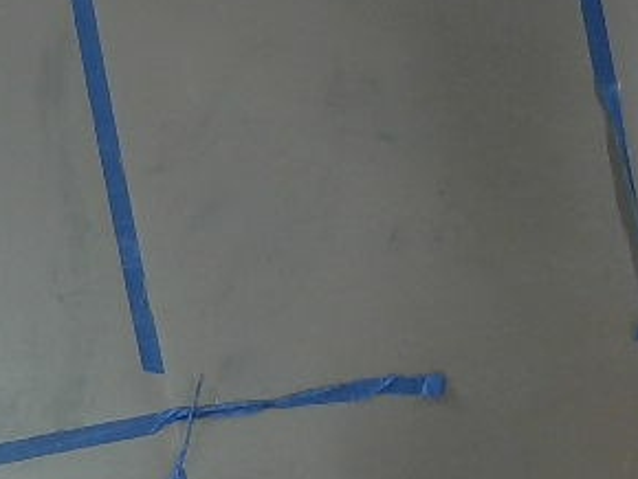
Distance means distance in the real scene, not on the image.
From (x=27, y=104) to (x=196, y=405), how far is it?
0.541ft

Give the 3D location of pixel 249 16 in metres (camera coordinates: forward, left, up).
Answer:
(0.483, 0.033, 0.106)

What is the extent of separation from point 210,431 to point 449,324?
0.126 m

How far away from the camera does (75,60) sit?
473mm

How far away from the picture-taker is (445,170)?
499 millimetres

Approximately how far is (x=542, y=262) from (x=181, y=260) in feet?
0.567

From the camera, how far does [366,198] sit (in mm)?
494

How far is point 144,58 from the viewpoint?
477 mm

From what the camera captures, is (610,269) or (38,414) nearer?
(38,414)

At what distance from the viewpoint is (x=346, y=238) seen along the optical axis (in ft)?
1.621

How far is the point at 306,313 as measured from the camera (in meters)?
0.493

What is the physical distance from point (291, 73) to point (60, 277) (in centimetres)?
14.7

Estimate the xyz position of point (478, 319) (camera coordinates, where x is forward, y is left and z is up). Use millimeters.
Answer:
(504, -75, -38)

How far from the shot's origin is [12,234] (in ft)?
1.551

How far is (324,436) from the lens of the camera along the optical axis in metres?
0.497

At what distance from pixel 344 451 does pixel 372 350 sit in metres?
0.050

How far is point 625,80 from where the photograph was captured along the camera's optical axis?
508 millimetres

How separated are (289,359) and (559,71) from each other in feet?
0.620

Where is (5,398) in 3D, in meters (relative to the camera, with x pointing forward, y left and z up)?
(0.476, 0.149, -0.076)

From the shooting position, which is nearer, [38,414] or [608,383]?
[38,414]
